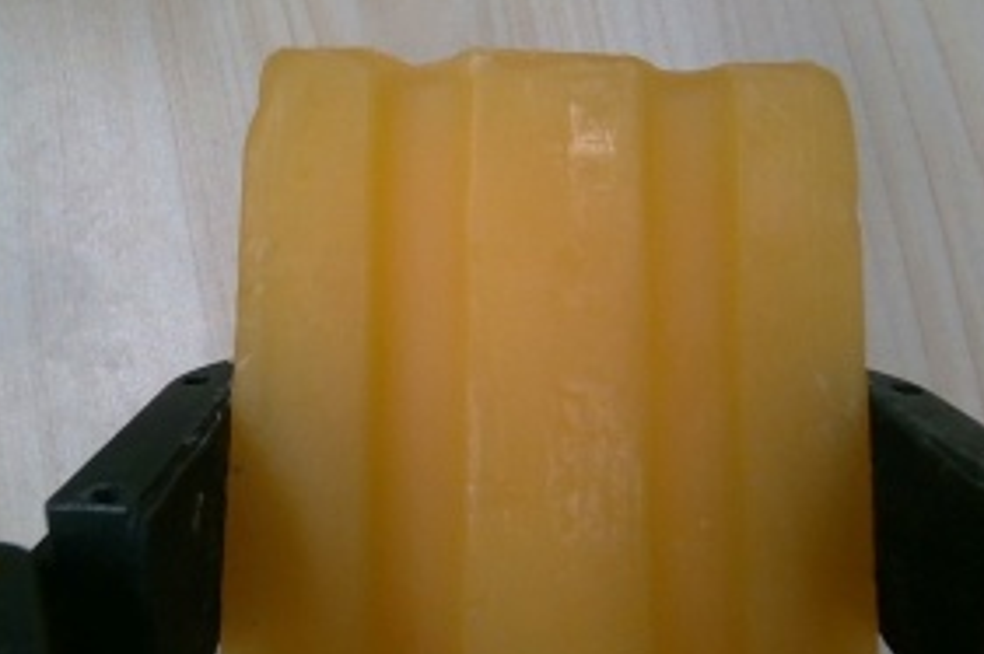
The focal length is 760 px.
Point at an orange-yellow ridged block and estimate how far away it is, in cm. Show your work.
Location: (551, 561)
Endpoints: (236, 409), (863, 409)
Apparent size = 863 - 236 = 627 px
True size ~ 6.6 cm
Depth = focal length * true size / apparent size = 760 * 6.6 / 627 = 8.0 cm
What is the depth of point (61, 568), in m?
0.065
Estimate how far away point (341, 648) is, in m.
0.078
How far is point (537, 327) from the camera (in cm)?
7.8
